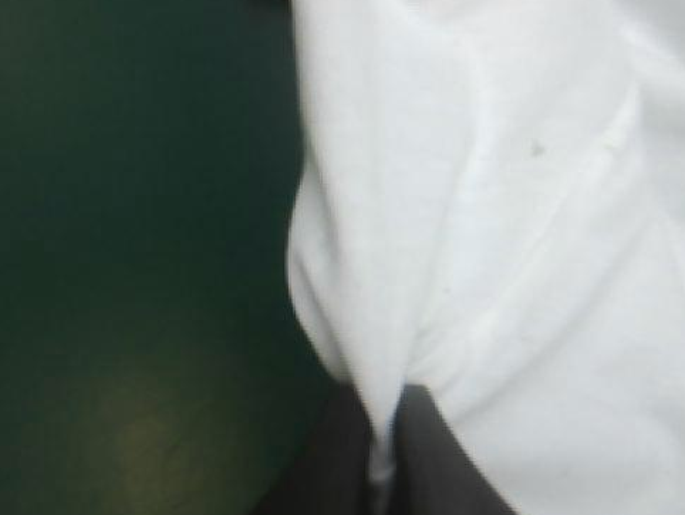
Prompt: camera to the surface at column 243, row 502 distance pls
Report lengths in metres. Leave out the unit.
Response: 0.234

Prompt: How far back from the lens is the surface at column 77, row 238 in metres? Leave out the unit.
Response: 0.234

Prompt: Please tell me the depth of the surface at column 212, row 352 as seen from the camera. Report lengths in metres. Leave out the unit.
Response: 0.234

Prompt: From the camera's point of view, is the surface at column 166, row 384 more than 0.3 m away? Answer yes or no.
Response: no

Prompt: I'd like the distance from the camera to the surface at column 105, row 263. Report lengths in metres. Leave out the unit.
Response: 0.234

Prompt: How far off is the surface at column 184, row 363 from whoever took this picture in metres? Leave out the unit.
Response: 0.235

